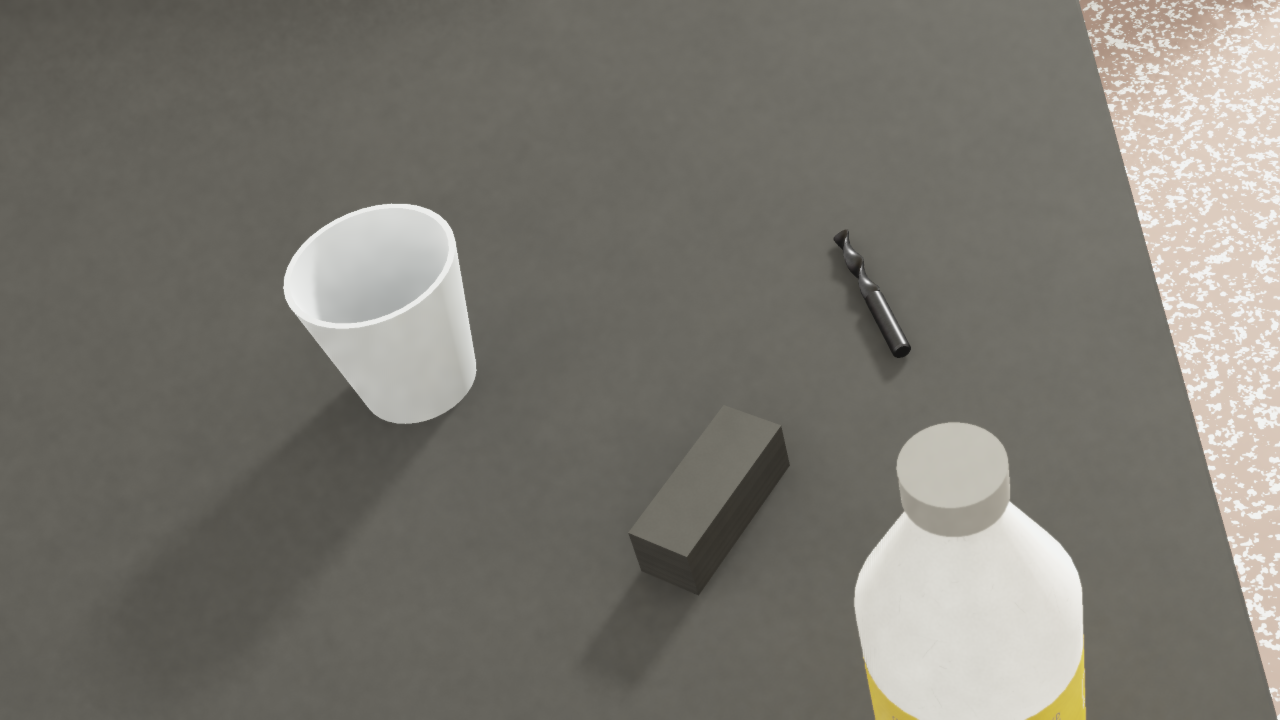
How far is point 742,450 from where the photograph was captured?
0.71 m

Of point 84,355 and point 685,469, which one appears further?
point 84,355

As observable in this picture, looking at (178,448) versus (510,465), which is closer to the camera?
(510,465)

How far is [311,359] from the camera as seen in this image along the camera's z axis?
84.8 cm

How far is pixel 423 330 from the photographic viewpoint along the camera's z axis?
754 millimetres

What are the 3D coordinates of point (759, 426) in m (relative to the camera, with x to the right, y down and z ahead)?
(0.051, 0.028, 0.720)

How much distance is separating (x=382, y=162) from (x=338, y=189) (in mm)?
30

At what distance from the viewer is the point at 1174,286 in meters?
1.90

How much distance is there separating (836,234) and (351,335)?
0.797 feet

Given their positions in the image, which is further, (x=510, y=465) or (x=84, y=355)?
(x=84, y=355)

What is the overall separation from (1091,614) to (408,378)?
1.047 feet

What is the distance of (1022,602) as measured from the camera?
0.47 m

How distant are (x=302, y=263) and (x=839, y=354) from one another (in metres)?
0.25

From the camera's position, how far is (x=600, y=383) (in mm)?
795

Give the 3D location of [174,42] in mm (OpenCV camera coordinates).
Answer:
(-299, -204, 1080)

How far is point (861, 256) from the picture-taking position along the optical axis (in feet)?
2.65

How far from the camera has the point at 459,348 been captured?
786 millimetres
